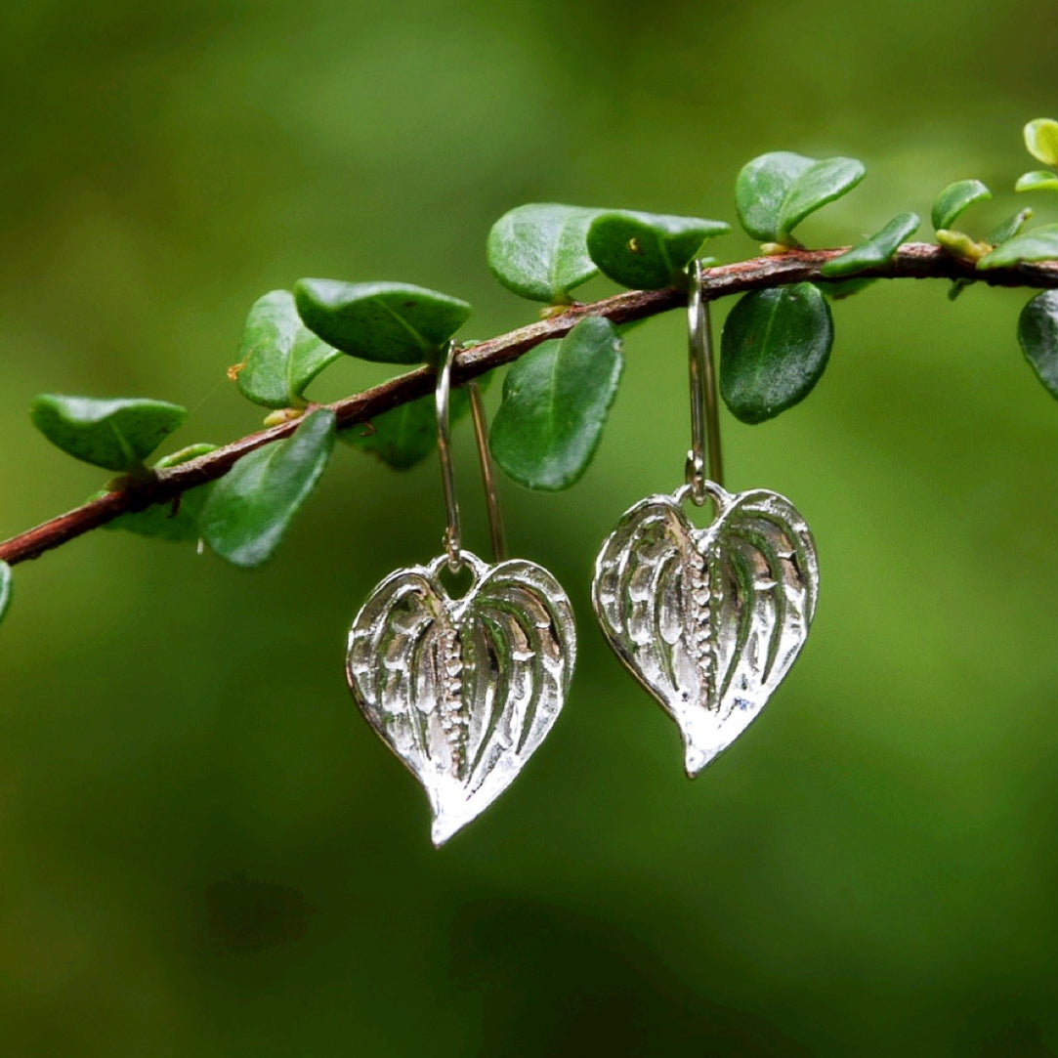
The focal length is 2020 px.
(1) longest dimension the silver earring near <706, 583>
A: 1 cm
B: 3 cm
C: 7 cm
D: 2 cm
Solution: B
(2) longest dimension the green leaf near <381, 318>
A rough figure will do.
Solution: 1 cm
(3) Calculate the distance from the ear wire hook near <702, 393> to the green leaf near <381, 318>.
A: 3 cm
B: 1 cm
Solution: A
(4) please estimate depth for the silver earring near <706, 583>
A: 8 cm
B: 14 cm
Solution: B
